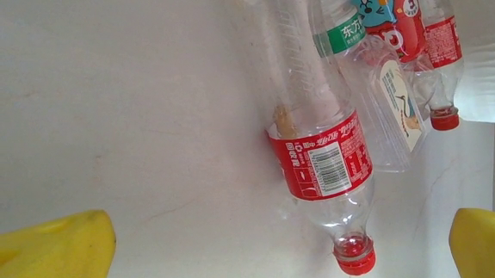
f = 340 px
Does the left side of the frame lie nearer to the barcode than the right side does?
No
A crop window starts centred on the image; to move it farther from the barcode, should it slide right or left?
Left
